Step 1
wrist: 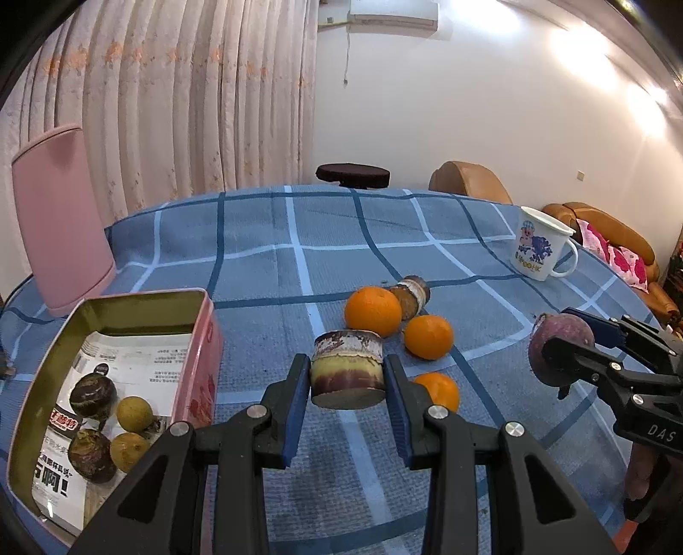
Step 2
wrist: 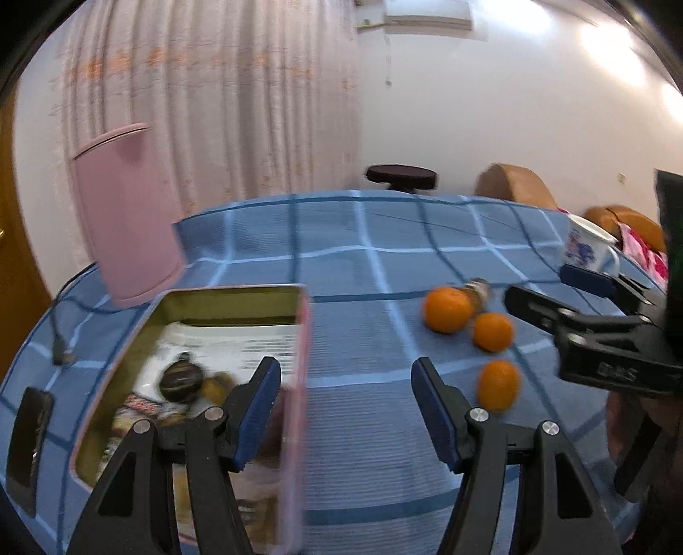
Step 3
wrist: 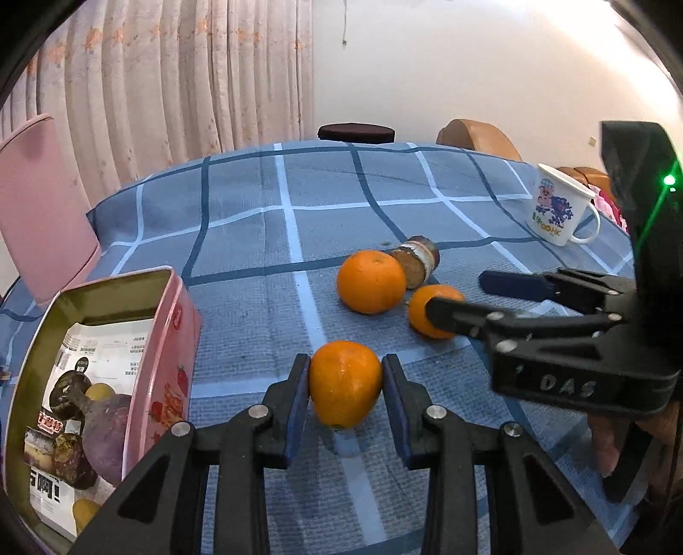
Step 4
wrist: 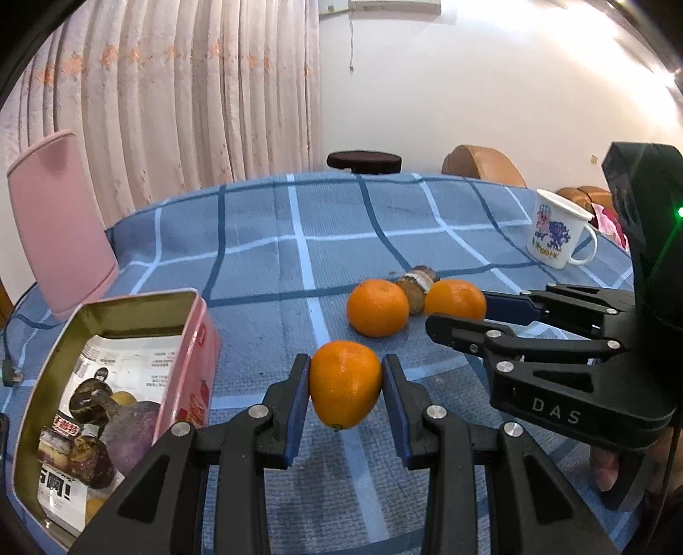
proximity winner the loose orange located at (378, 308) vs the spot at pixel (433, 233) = loose orange located at (378, 308)
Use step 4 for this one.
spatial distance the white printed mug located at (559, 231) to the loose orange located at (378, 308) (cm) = 30.3
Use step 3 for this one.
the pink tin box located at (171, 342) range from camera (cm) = 12.3
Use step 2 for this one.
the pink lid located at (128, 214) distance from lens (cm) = 22.5
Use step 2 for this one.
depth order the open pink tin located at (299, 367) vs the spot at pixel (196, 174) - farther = spot at pixel (196, 174)
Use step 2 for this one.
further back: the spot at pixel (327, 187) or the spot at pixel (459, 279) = spot at pixel (327, 187)
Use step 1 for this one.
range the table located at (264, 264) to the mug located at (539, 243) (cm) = 38.8
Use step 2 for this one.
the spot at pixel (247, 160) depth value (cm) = 120.7
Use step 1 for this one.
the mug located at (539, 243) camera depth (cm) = 30.7
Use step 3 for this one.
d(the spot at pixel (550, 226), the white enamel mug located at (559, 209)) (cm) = 3.1
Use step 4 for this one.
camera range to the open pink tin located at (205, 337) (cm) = 16.1
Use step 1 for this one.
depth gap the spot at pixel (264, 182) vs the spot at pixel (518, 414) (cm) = 160.7
